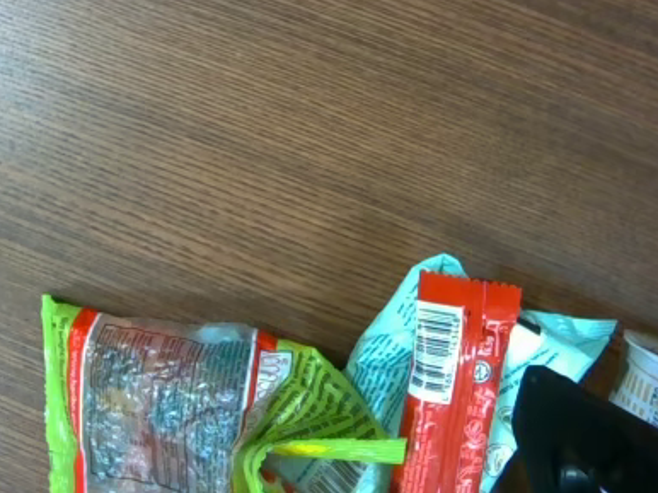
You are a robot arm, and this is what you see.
<question>Which side of the pale green packet near (179, 400), left or right in the image, would need padding to protect it from a sideways knock against the red-and-white packet near (467, 307)?
Options: left | right</question>
<answer>right</answer>
<question>In a coordinate system for this image where y increases upward, would the red-and-white packet near (467, 307) get a higher y value than the pale green packet near (179, 400)?
Options: yes | no</question>
<answer>yes</answer>
<question>If some code reports x(the barcode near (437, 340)) > x(the pale green packet near (179, 400)) for this photo, which way across the image, right or left, does its x-axis run?
Options: left | right</question>
<answer>right</answer>
<question>If this photo were turned upside down, which would then appear higher in it: the red-and-white packet near (467, 307) or the pale green packet near (179, 400)?
Options: the red-and-white packet | the pale green packet</question>
<answer>the pale green packet</answer>
<question>Which way does the barcode travel if it's shoved inward, toward the photo's middle, right or left?
Options: right | left</question>
<answer>left</answer>
